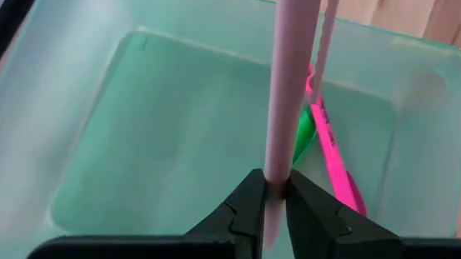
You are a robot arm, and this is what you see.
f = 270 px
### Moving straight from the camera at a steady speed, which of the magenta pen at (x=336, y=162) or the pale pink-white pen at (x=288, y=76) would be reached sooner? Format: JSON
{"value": "the pale pink-white pen"}

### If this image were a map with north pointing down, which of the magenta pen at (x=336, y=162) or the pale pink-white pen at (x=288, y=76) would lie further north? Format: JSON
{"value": "the magenta pen"}

